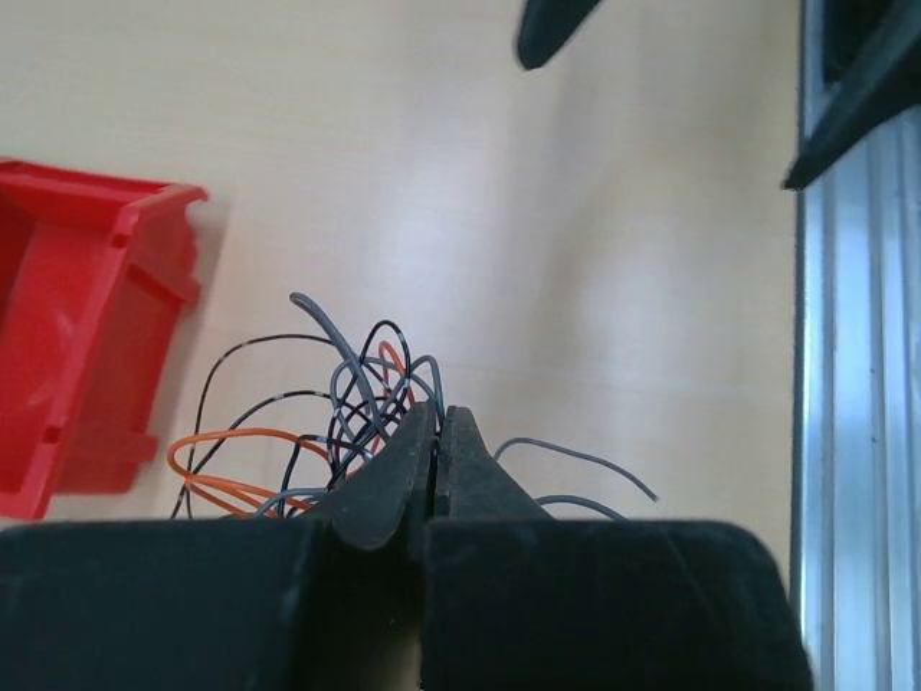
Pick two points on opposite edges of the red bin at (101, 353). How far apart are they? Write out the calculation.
True span ≈ 16.8 cm
Edges: (102, 177), (102, 493)
Span in the image = 493 − 177 = 316 px
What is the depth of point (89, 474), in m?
0.26
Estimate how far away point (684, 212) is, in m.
0.34
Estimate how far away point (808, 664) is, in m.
0.03
